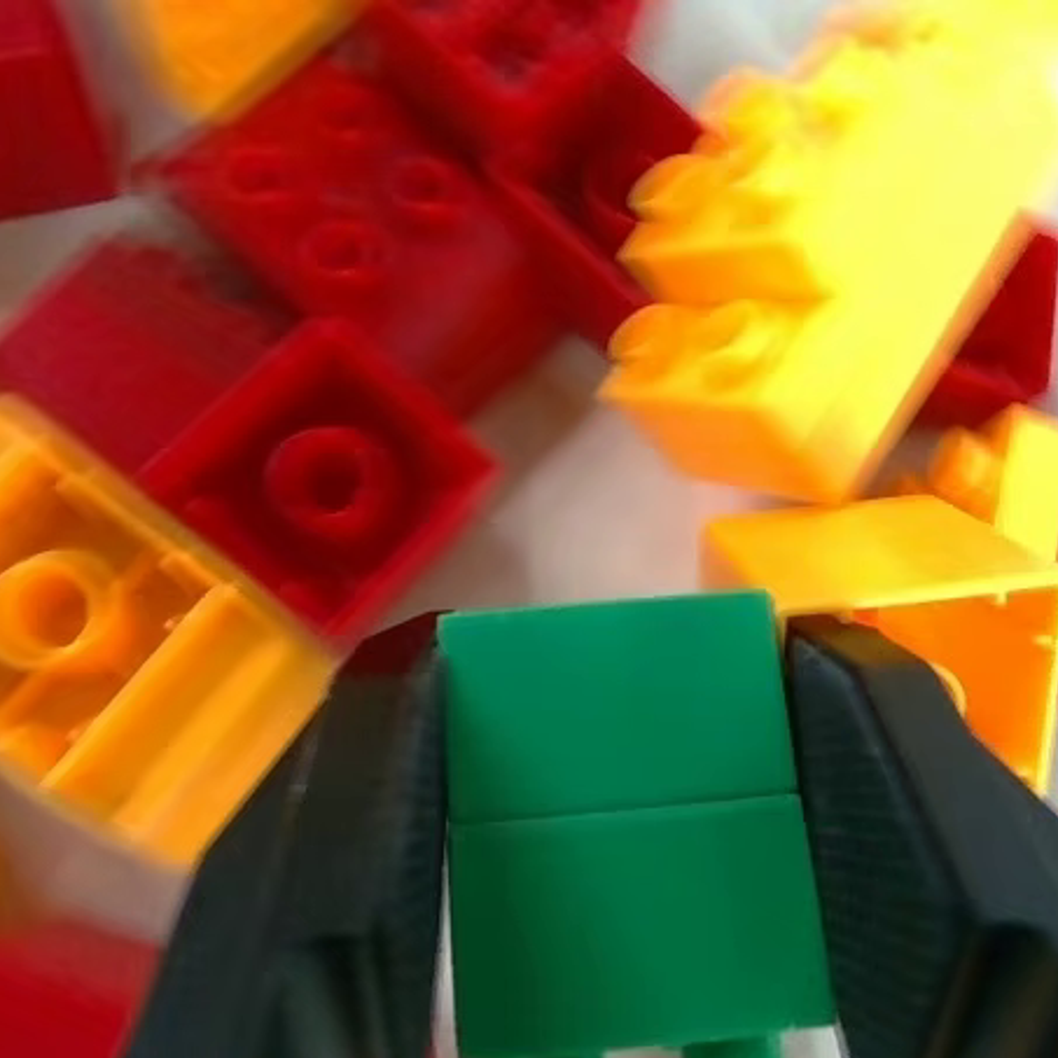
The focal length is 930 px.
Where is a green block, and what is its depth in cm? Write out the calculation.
Position in the image: (629, 862)
Opposite edges: (453, 970), (820, 934)
Size in pixels = sqrt((820 - 453)^2 + (970 - 934)^2) = 369 px
Actual size: about 3.2 cm
Distance from the camera = focal length * actual size / size in pixels = 930 * 3.2 / 369 = 8.1 cm
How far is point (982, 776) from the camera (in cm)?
6.7
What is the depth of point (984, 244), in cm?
11.0
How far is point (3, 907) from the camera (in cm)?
11.0
